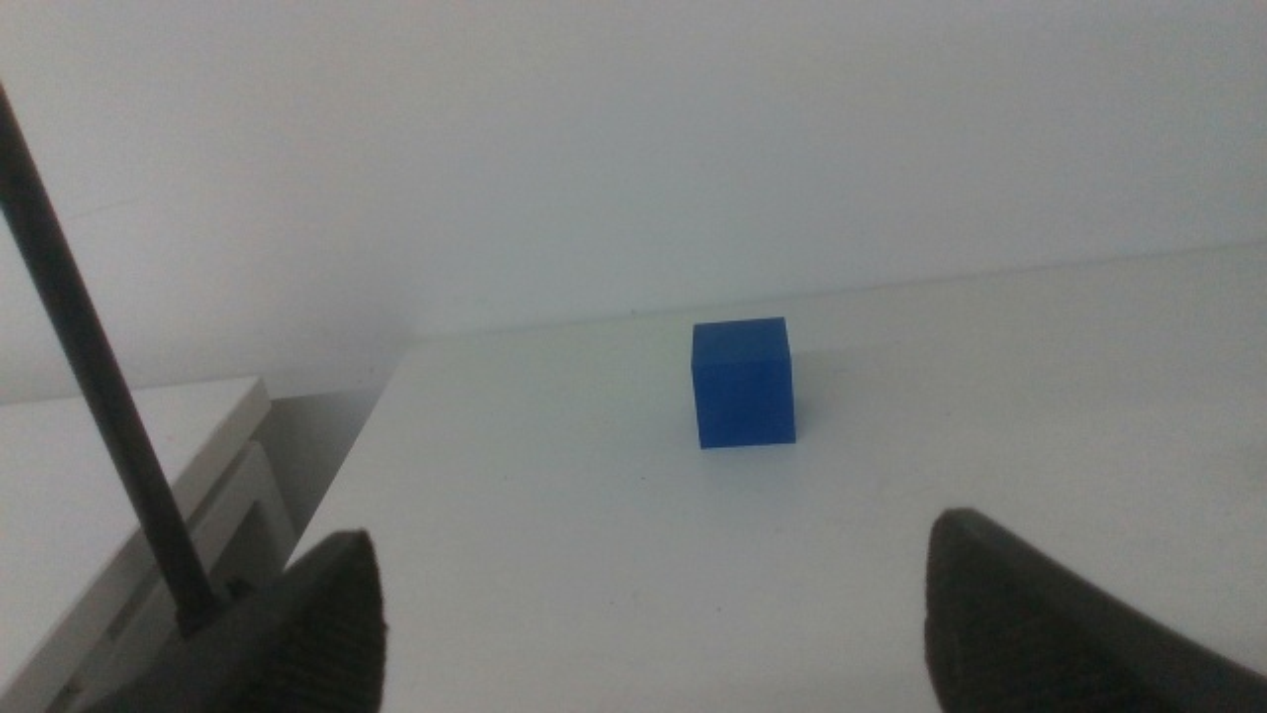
**Question:** Is the blue cube small enough across to fit a 3 inches opening?
**Answer:** Yes.

